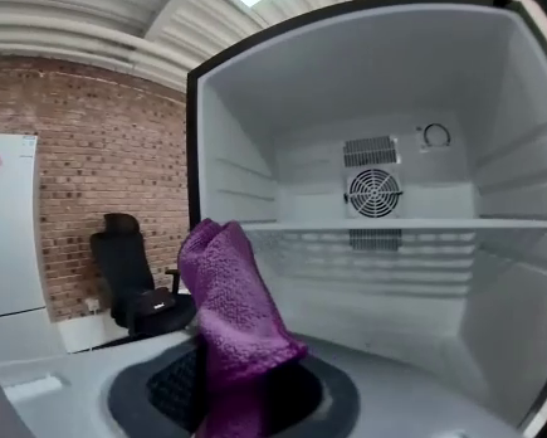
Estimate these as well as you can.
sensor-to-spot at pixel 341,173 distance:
32.8 cm
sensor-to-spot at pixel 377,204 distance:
29.8 cm
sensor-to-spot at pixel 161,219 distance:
147.3 cm
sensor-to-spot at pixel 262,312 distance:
7.5 cm
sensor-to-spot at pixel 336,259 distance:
33.8 cm
